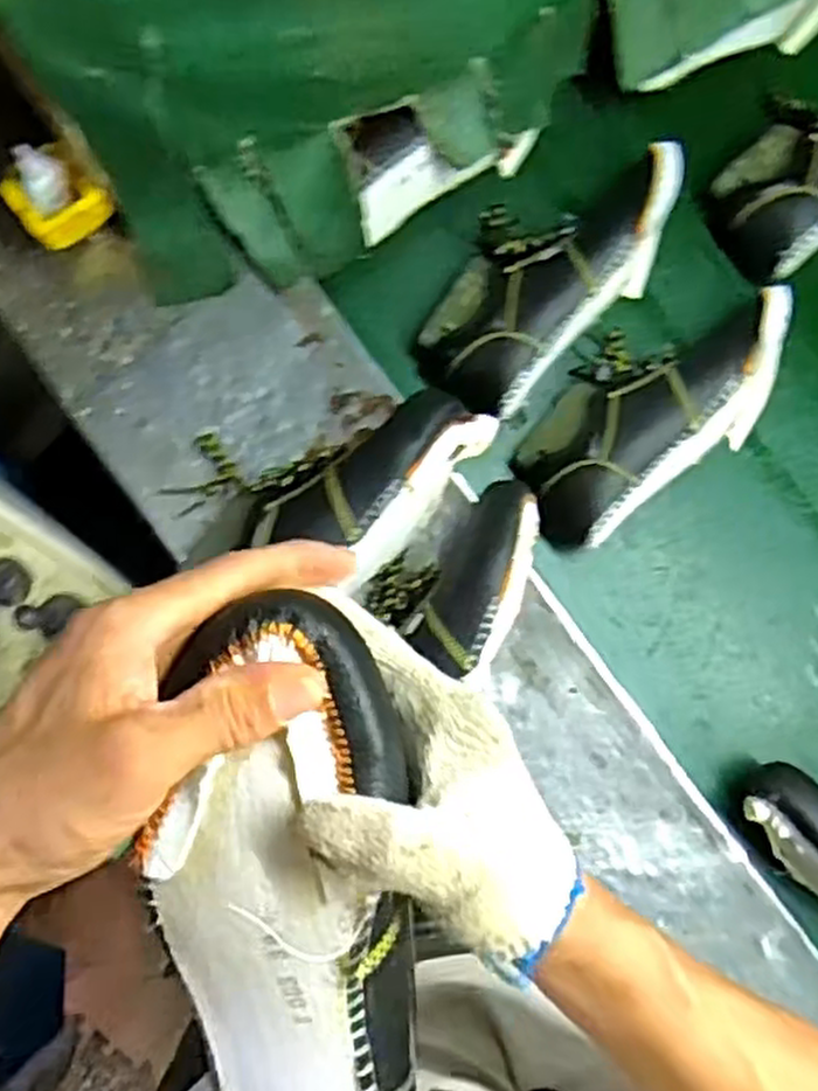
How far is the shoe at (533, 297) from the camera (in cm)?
79.4
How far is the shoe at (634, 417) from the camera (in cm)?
79.8
